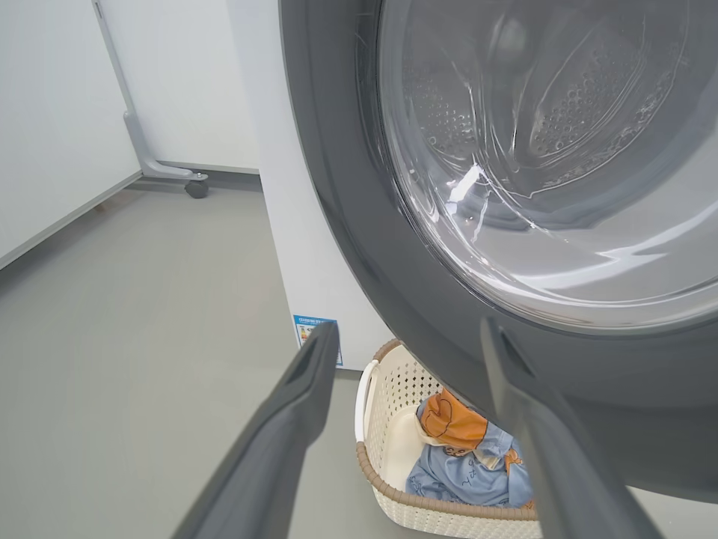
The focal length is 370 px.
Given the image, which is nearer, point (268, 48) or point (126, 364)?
point (268, 48)

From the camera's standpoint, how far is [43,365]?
2.188 feet

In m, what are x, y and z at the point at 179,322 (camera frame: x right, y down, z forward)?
(-0.344, 0.102, 0.746)

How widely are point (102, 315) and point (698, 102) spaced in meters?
0.970

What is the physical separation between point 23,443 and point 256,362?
334mm

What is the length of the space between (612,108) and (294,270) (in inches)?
16.06

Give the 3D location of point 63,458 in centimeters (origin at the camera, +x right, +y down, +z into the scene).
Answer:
(-40.9, 26.3, 53.1)

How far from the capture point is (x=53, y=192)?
90.2cm

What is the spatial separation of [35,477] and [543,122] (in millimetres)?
777

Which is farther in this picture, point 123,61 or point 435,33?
point 123,61

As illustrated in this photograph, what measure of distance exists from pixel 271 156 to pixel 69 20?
84.9 centimetres

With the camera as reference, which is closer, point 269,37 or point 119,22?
point 269,37

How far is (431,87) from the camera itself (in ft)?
1.181

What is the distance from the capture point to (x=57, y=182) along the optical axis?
0.907 m

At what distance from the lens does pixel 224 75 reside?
0.993 m

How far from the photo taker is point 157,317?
2.486 feet

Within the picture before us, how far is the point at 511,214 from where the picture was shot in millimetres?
417

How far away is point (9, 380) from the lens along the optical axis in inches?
25.38

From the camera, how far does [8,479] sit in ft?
1.669

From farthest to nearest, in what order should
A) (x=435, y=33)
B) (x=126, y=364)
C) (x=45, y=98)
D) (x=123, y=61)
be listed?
(x=123, y=61) → (x=45, y=98) → (x=126, y=364) → (x=435, y=33)

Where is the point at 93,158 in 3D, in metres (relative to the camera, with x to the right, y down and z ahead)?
(-0.659, -0.276, 0.991)

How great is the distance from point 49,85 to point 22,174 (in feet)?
0.679

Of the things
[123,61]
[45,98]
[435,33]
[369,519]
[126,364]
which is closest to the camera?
[435,33]
